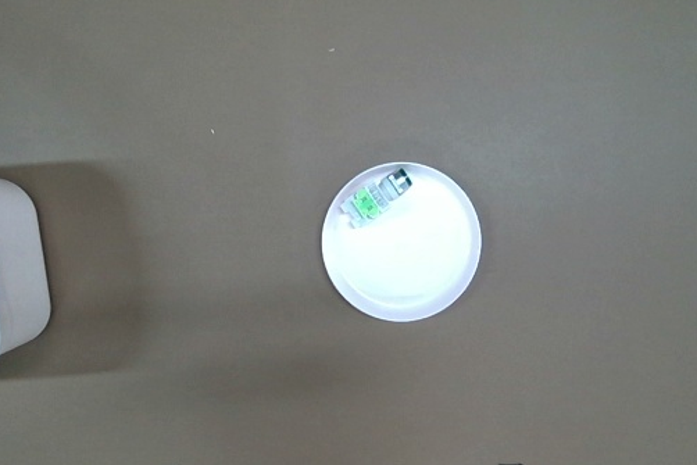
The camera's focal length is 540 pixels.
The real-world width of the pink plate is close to 7.3 in.
